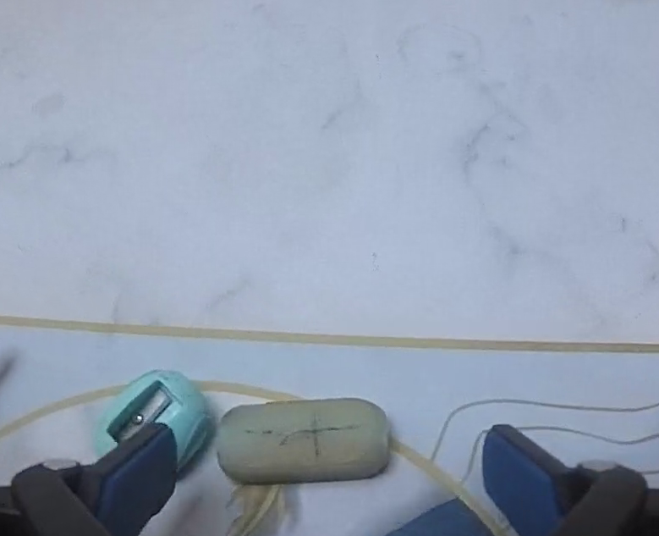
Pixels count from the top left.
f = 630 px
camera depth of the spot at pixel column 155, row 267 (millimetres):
243
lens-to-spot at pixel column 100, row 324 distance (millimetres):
229
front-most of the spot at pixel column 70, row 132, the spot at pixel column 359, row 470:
spot at pixel column 359, row 470
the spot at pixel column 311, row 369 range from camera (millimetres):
213
